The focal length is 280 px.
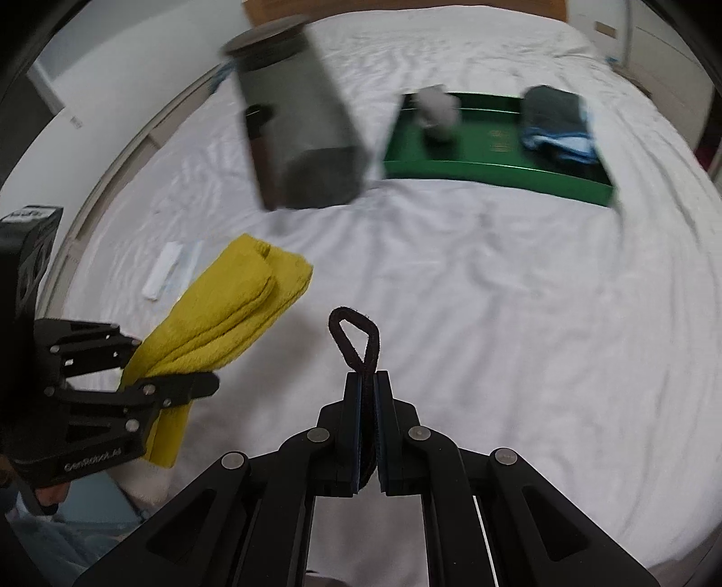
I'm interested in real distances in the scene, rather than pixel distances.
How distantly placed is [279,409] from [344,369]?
0.218 feet

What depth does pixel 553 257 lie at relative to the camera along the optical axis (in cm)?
21.5

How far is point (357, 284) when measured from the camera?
0.819 feet

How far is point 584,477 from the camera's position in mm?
133

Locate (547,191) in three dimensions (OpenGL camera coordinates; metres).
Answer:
(0.189, 0.121, -0.244)

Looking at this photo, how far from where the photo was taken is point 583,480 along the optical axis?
132mm

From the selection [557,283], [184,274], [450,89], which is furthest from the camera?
[450,89]

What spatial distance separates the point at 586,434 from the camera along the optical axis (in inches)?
5.82

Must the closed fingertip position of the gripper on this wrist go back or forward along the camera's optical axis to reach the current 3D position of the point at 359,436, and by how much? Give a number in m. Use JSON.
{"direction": "back", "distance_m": 0.048}

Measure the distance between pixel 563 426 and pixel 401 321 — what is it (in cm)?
15.4

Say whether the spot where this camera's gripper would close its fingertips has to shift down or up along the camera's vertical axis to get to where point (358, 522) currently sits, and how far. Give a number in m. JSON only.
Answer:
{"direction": "down", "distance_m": 0.122}

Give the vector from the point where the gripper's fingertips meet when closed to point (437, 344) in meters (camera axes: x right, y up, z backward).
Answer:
(0.048, 0.006, -0.080)

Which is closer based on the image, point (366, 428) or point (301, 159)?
point (366, 428)

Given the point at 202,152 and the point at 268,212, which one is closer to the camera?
the point at 268,212

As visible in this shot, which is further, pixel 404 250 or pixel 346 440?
pixel 404 250

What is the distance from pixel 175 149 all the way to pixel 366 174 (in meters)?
0.79

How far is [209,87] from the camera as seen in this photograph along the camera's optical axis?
122.6 centimetres

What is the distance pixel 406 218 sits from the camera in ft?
0.89

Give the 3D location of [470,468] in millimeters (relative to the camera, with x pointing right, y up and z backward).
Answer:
(28, -46, -66)

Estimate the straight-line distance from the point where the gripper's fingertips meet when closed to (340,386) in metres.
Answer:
0.09

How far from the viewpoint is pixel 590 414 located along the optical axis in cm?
15.3

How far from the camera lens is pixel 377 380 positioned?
4.36 inches

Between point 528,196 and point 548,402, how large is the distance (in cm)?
20.5

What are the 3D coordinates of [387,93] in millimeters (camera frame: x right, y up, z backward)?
(31, 392, -422)

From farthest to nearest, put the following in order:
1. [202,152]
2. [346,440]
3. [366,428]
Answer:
[202,152], [366,428], [346,440]

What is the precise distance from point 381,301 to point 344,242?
0.08 meters

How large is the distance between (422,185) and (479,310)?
156 millimetres
